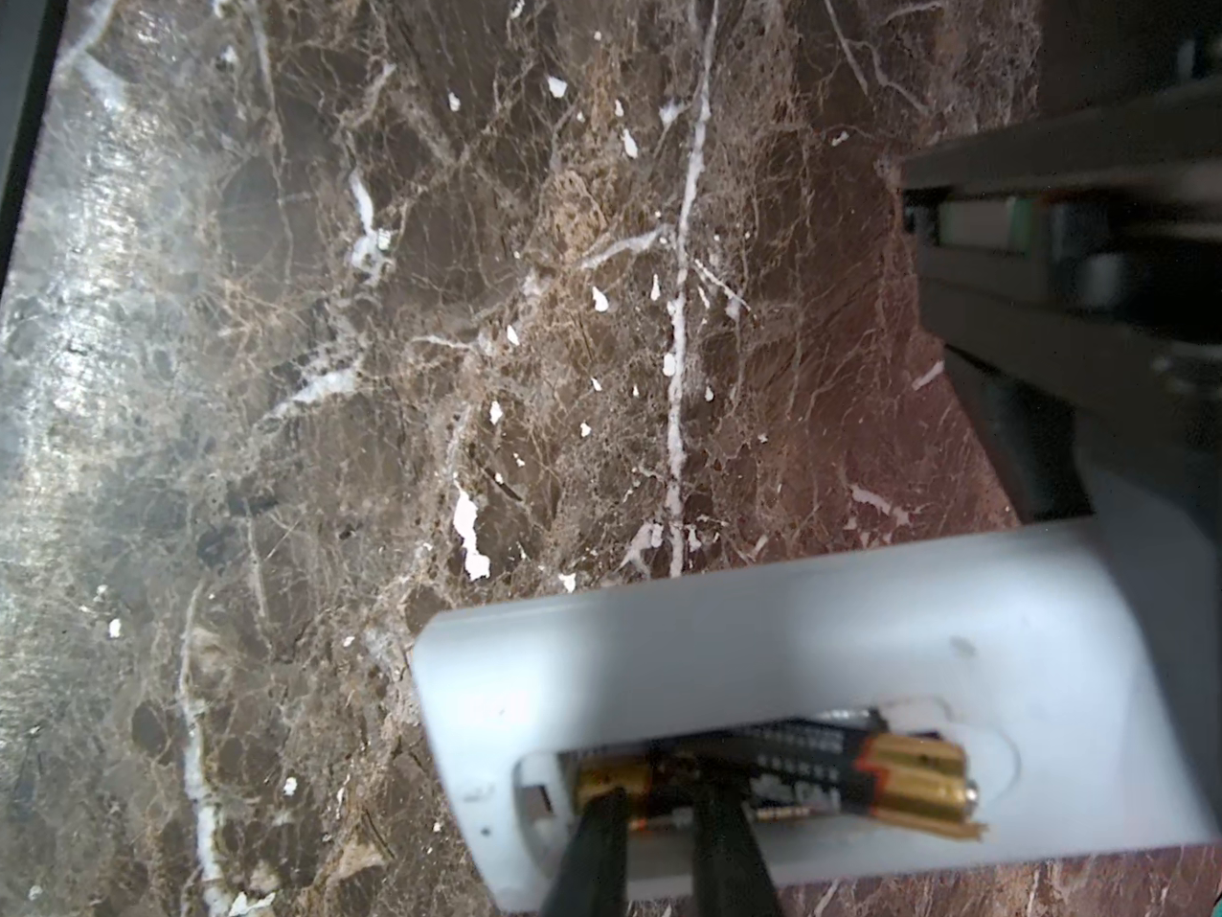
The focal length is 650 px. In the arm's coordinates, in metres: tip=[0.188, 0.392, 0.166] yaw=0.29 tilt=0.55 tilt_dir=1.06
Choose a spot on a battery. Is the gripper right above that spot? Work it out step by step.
Battery: pixel (840, 762)
Going straight down, the gripper lands at: (648, 829)
Error right in the image ~ 0.021 m
Error up in the image ~ 0.014 m
Image right, in the arm's axes = (cos(yaw), sin(yaw)) = (cos(0.29), sin(0.29)) = (0.958, 0.286)
Image up, in the arm's axes = (-sin(yaw), cos(yaw)) = (-0.286, 0.958)
Move = error right * image right + error up * image up = 0.021 * (0.958, 0.286) + 0.014 * (-0.286, 0.958) = (0.016, 0.019) m
New position = tip + move = (0.188, 0.392) + (0.016, 0.019) = (0.204, 0.411) m
Distance to move = sqrt(0.016**2 + 0.019**2) = 0.025 m
Lined up (within 0.02 m)? 0.025 >= 0.02, so no
